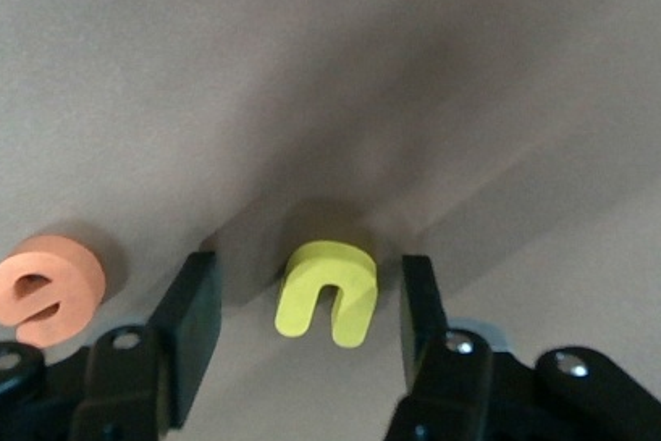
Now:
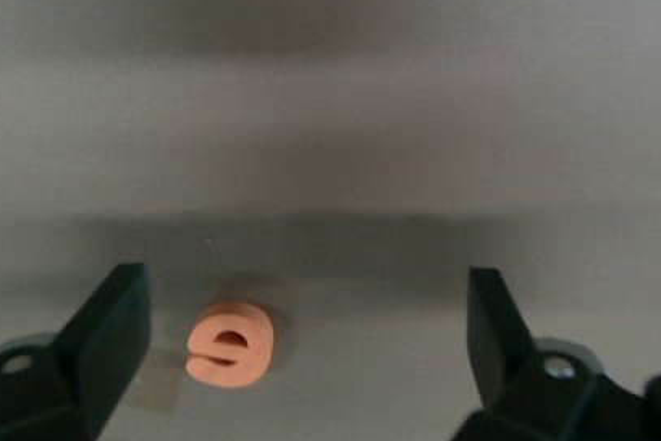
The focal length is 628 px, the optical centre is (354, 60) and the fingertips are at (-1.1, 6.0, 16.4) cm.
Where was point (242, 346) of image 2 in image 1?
[57, 290]
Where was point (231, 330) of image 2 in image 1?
[36, 273]
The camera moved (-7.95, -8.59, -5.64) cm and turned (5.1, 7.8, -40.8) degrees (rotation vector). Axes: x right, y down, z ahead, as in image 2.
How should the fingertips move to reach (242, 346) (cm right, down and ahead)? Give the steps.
Match in image 1: (57, 290)
Lens distortion: small
With the camera's turn undone = (57, 290) rotated by (-5.1, -7.8, 40.8) degrees = (-168, 60)
Parallax in x = -168 − 242 = -410 px
Pixels from centre = -168 − 354 = -522 px
Depth = (focal length × move right − pixels from centre × move ahead) / parallax = (628 × (-7.95) − (-522) × (-5.64)) / (-410) = (-4992.6 − 2944.08) / (-410) = -7936.68 / (-410) = 19.4 cm
Right of the camera = (x − centre x) × depth / focal length = (242 − 354) × 19.4 / 628 = -3.5 cm
Down from the camera = (y − centre y) × depth / focal length = (346 − 60) × 19.4 / 628 = 8.8 cm
From the fingertips = (right, down, depth) − fingertips = (-3.5, 8.8, 19.4) − (-1.1, 6.0, 16.4) = (-2.4, 2.8, 3.0) cm
Would closing now pinch that exact spot? no
